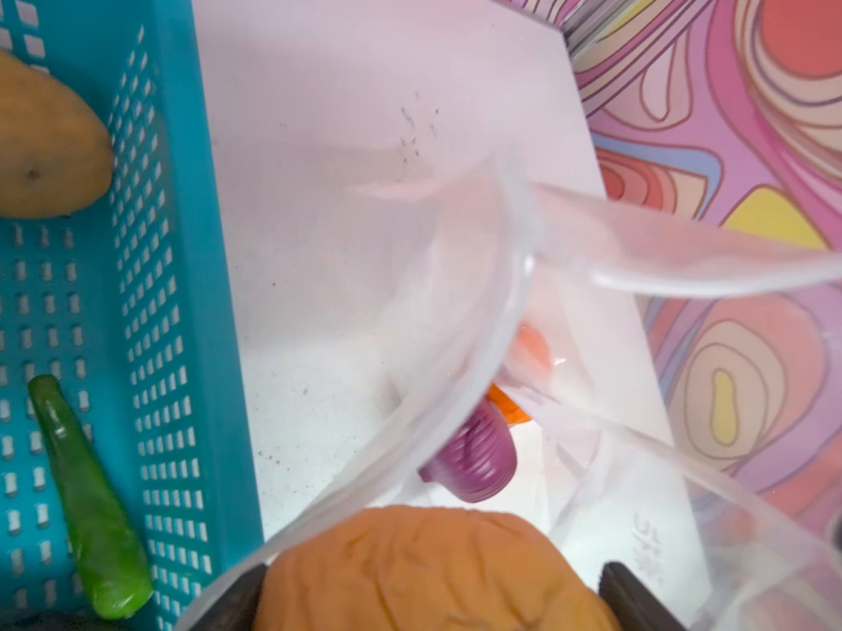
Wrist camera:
Before I do anything, I need to know how wide the purple onion is.
~5.7 centimetres
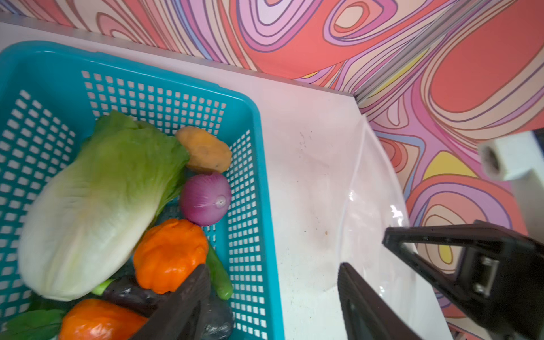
Before I do anything, I need to know how wide the potato is.
~5.7 centimetres
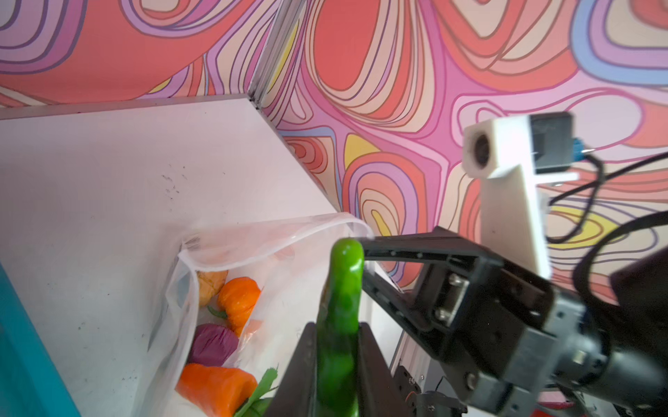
Before I do anything, I need to know how wide the orange pumpkin is.
~5.3 centimetres
